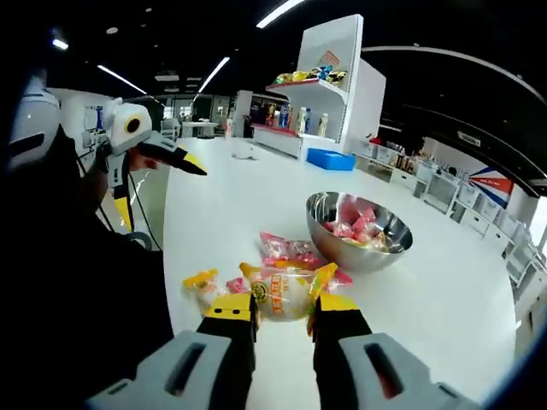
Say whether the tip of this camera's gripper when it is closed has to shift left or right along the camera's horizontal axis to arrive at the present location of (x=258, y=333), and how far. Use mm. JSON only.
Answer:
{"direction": "left", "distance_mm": 38}

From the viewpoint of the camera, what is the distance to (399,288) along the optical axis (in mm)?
251

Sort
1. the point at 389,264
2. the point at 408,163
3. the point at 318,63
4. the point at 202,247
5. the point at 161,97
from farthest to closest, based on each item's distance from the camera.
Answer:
1. the point at 161,97
2. the point at 408,163
3. the point at 318,63
4. the point at 202,247
5. the point at 389,264

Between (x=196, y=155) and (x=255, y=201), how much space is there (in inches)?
23.39

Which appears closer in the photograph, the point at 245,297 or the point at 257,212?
the point at 245,297

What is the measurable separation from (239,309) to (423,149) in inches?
338.08

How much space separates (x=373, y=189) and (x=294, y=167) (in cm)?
41.0

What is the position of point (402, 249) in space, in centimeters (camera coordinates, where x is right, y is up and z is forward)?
(19.7, -7.2, 24.0)

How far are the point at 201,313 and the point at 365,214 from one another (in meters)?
0.32

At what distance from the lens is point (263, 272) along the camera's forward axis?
0.10 m

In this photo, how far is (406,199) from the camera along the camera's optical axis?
77.6 centimetres

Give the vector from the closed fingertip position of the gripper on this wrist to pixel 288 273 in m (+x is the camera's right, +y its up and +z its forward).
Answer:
(-0.007, 0.016, -0.028)

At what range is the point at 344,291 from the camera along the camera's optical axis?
0.24 metres

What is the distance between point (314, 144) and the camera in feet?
3.58

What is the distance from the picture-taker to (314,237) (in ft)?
0.89

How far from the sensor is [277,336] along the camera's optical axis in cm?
16.8

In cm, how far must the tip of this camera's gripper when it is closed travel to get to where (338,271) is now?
17.4

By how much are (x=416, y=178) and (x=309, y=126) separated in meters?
1.61

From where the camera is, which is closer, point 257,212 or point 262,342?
point 262,342

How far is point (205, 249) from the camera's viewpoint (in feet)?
0.92

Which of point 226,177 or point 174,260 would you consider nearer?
point 174,260

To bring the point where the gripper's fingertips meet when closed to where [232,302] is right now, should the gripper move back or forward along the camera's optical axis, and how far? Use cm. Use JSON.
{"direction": "back", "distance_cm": 4.6}

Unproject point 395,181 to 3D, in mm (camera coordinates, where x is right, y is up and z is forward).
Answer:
(1544, 330, 2094)

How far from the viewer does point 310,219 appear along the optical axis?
0.27 m

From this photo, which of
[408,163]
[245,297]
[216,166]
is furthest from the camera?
[408,163]

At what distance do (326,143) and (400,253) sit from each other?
3.493ft

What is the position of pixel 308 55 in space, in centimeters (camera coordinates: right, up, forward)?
(24.7, 141.5, 123.9)
